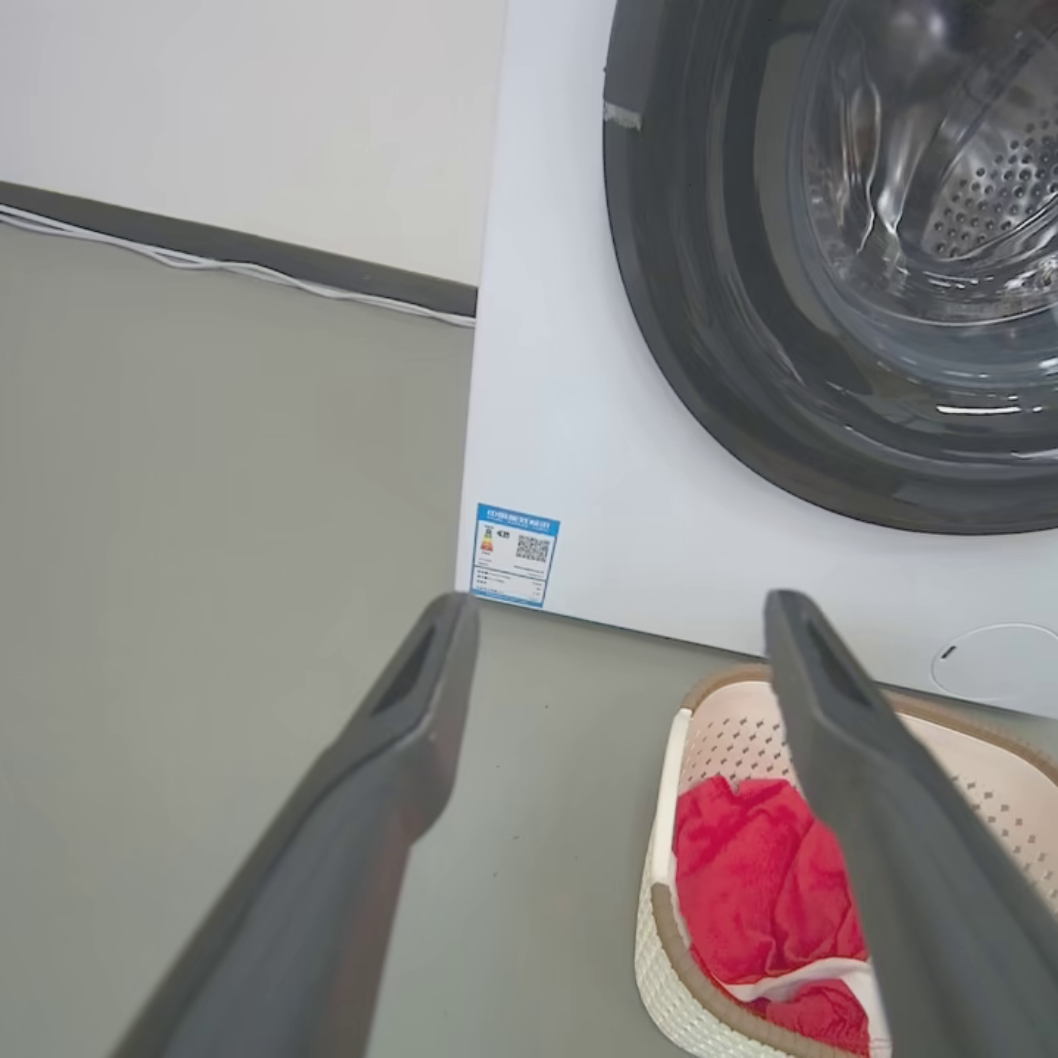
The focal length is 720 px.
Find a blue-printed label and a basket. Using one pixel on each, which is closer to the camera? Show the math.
Blue-printed label: at (513, 538), depth ≈ 64.4 cm
Basket: at (1017, 788), depth ≈ 53.5 cm
Comparison: 53.5 < 64.4
Closer: basket
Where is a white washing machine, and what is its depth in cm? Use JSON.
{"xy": [970, 284], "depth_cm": 48.4}
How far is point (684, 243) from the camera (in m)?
0.431
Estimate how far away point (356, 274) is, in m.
1.229
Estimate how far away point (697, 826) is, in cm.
57.1
